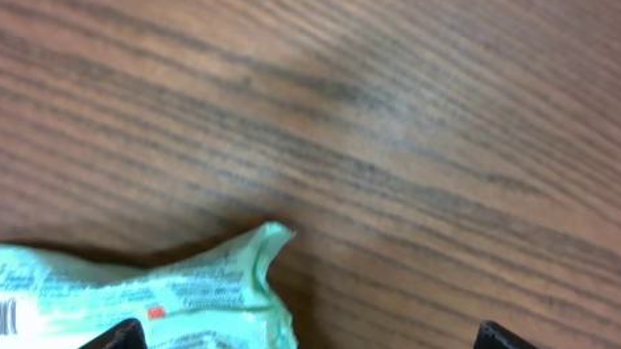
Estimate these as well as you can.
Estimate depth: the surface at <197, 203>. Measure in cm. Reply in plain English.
Looking through the camera, the surface at <197, 203> is about 16.7 cm away.
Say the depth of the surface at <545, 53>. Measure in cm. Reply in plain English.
The surface at <545, 53> is at a depth of 16.3 cm.
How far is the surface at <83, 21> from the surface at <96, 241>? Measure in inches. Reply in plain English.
The distance from the surface at <83, 21> to the surface at <96, 241> is 3.3 in.
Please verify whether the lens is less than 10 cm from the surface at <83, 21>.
No
